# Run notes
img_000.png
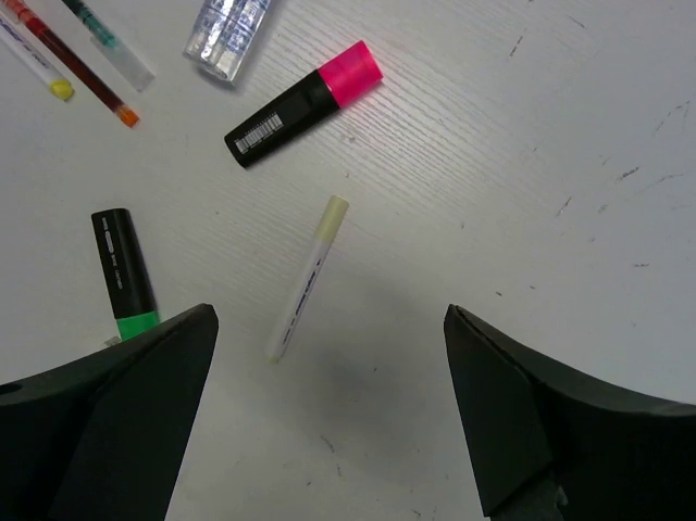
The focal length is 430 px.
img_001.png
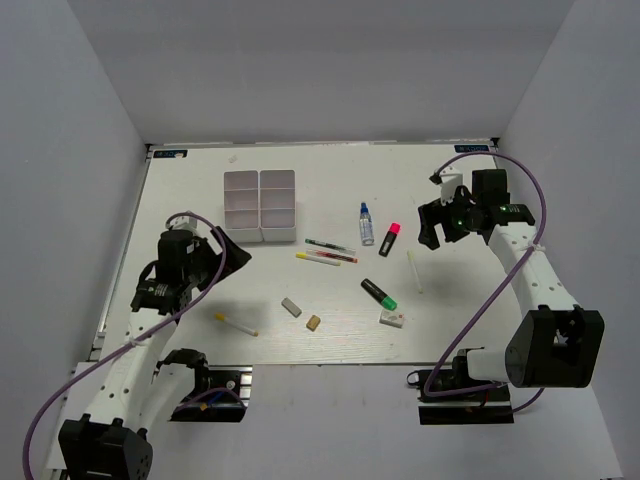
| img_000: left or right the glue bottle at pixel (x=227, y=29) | left |
